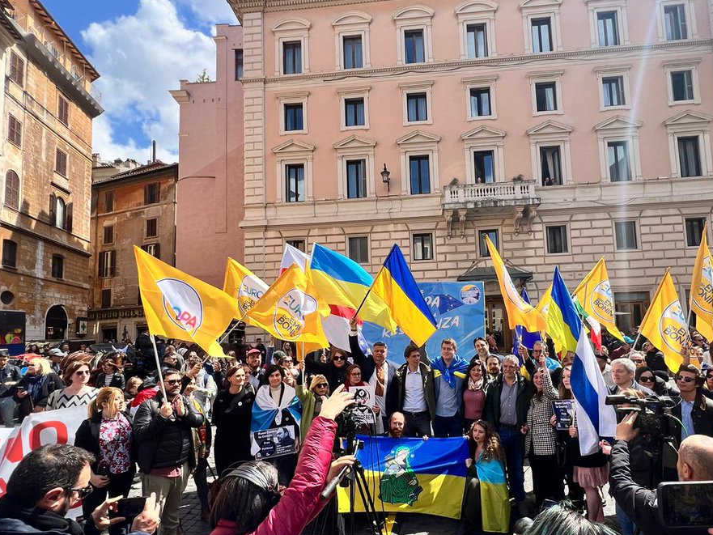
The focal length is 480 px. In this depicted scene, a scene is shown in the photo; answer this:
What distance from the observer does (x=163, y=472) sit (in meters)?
4.73

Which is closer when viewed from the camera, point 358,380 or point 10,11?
point 358,380

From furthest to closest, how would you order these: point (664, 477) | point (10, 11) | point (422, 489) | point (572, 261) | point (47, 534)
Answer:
point (10, 11) → point (572, 261) → point (422, 489) → point (664, 477) → point (47, 534)

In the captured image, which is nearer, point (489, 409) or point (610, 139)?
point (489, 409)

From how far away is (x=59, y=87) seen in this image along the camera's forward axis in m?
30.3

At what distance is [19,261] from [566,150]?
88.1 ft

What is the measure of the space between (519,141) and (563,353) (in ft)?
56.3

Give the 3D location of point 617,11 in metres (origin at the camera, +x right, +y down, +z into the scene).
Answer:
(12.27, -11.88, 22.78)

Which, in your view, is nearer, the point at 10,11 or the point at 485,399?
the point at 485,399

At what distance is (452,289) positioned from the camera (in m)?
11.6

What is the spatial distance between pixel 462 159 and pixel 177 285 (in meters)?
19.3

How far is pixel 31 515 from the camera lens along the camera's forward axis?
72.5 inches

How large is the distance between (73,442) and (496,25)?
24922 mm

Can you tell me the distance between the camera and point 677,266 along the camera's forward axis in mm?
20210

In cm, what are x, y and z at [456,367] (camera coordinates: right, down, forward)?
(148, 148, 688)

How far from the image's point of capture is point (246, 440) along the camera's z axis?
18.0ft

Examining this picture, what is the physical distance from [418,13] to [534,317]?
20.9m

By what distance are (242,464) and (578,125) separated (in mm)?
24029

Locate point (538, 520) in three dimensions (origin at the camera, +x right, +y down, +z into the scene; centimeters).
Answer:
(71, 99, 176)

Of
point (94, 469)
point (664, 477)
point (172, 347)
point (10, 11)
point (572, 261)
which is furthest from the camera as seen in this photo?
point (10, 11)

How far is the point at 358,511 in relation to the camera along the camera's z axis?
205 inches

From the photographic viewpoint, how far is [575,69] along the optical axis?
22733mm

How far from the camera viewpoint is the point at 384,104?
24.1 metres
